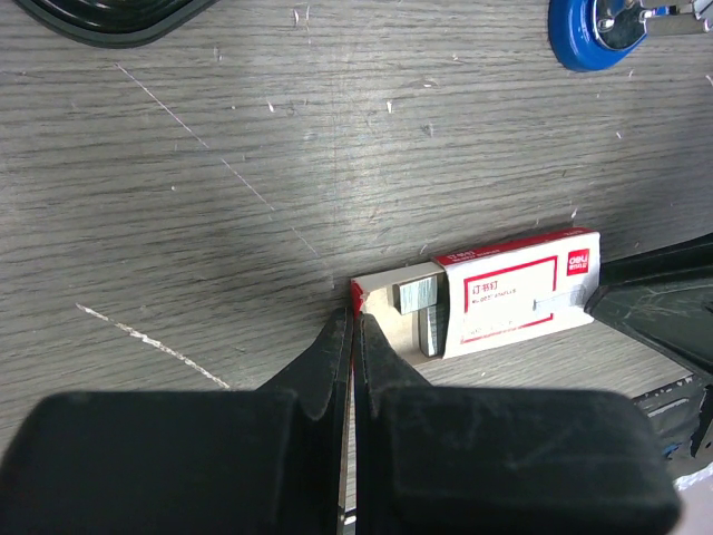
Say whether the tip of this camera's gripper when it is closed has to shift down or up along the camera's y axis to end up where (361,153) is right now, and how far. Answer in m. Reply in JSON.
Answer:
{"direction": "up", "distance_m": 0.051}

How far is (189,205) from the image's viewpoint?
0.116 m

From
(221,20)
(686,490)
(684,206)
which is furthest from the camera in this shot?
(686,490)

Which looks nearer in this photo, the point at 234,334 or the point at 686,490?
the point at 234,334

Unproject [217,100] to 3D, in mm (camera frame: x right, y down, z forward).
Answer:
(-35, -42, 109)

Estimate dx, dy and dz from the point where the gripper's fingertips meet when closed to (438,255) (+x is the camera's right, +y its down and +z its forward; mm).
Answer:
(31, -22, 7)

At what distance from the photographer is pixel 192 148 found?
0.111 metres

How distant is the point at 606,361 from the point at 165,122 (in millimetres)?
237

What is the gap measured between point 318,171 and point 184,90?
0.040m

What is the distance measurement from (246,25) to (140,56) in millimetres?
26

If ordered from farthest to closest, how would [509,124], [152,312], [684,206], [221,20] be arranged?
[684,206], [509,124], [152,312], [221,20]

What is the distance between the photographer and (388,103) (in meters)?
0.126

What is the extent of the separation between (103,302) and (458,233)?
0.374ft

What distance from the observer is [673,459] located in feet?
1.061

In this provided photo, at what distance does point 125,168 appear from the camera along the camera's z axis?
0.107 m

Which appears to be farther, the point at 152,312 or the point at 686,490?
the point at 686,490

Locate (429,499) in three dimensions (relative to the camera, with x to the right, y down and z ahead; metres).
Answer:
(0.005, 0.016, 0.029)

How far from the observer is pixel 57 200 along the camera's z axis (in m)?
0.104

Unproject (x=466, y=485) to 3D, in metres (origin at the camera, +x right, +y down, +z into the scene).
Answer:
(0.008, 0.015, 0.030)

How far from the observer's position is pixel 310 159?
0.124 meters

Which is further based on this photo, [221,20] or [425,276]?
[425,276]

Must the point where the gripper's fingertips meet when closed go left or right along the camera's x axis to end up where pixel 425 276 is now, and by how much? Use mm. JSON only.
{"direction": "right", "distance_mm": 25}

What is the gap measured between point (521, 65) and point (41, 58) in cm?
13.0

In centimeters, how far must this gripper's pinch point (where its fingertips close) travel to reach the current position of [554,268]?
7.8

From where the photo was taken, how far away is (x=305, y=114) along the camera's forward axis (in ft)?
0.388

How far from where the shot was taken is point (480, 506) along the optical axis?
29mm

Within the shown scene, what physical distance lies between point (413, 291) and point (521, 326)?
0.158ft
